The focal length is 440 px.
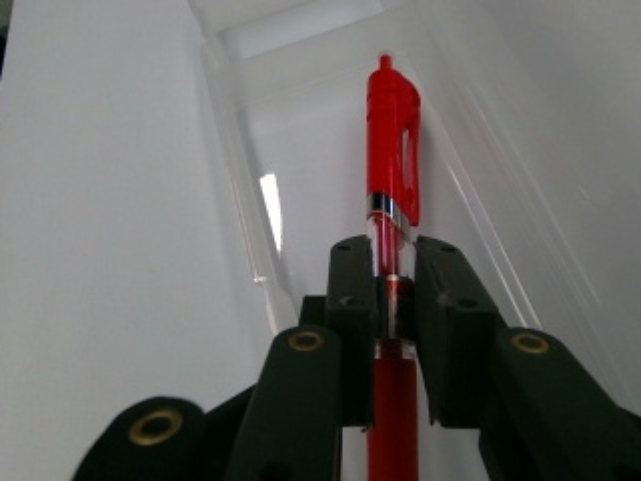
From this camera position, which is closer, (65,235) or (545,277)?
(545,277)

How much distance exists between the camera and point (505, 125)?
137mm

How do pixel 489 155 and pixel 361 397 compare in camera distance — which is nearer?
pixel 361 397

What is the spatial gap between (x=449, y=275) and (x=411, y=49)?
10.8 cm

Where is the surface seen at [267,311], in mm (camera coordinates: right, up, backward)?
(-15, -21, -130)

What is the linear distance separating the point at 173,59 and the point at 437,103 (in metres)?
0.105

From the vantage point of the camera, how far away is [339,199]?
13.9cm

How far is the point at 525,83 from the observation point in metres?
0.142

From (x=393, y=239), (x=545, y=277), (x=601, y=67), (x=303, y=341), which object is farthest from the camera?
(x=601, y=67)

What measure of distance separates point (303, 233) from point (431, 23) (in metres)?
0.093

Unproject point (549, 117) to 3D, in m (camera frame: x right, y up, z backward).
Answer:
(0.074, 0.040, -0.135)

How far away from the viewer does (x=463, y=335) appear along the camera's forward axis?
6.8 centimetres

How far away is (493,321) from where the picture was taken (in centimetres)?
6.8

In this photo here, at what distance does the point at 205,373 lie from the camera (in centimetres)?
12.7

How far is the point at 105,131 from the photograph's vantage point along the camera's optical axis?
0.168 metres

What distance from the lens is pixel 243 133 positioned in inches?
6.12

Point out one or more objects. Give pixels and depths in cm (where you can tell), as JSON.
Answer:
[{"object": "red pen", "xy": [389, 151], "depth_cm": 10.0}, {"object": "clear plastic case", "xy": [325, 121]}]

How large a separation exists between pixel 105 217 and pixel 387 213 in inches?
4.18
